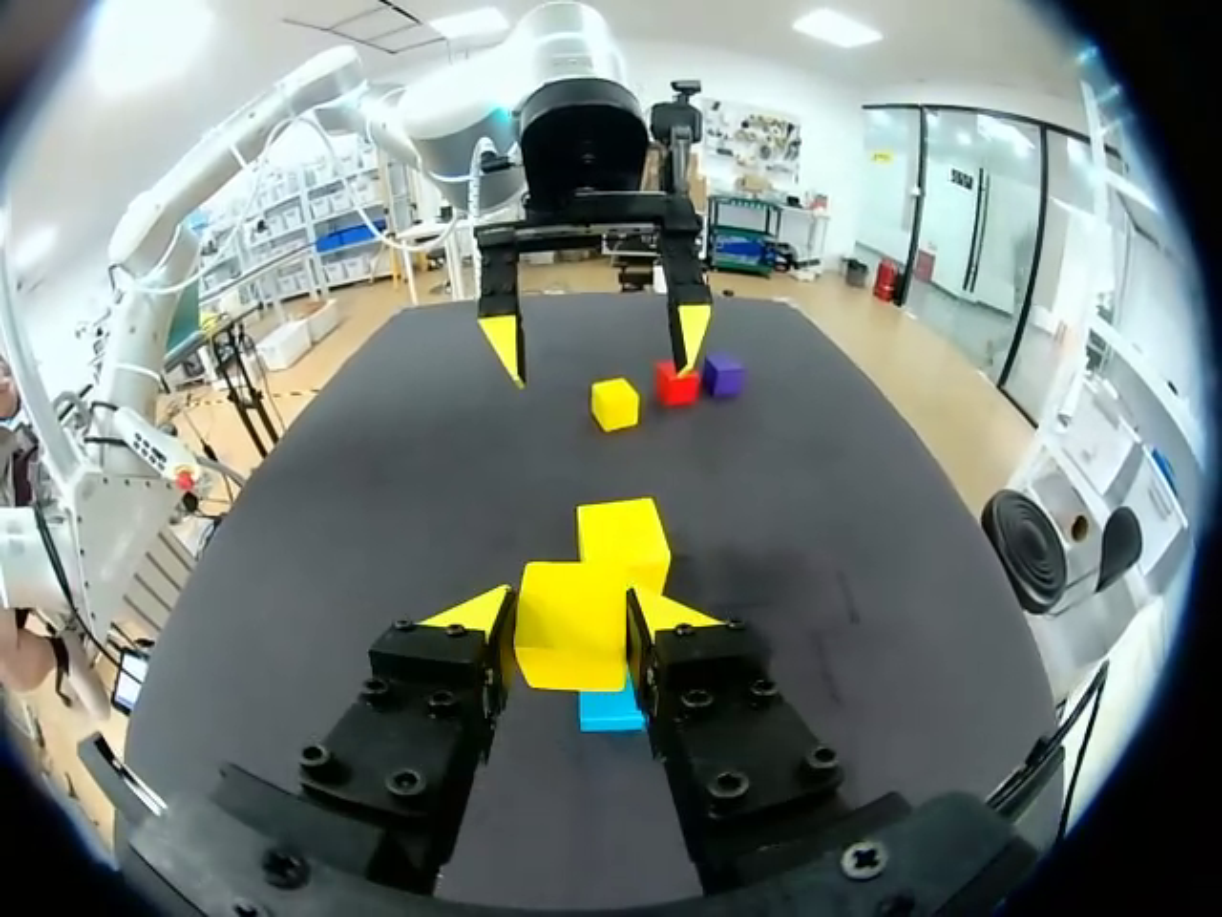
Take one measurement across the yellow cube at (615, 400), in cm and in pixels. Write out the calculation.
Physical size ≈ 4.2 cm
Edges: (615, 379), (615, 428)
Size in pixels = 428 - 379 = 49 px
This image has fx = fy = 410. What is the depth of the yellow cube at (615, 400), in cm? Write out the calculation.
Distance from the camera = focal length × physical size / size in pixels = 410 × 4.2 / 49 = 35.1 cm
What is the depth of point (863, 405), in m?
0.363
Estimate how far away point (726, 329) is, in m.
0.503
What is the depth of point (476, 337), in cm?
50.0
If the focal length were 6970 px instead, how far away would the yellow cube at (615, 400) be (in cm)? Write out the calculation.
Distance from the camera = focal length × physical size / size in pixels = 6970 × 4.2 / 49 = 597.4 cm
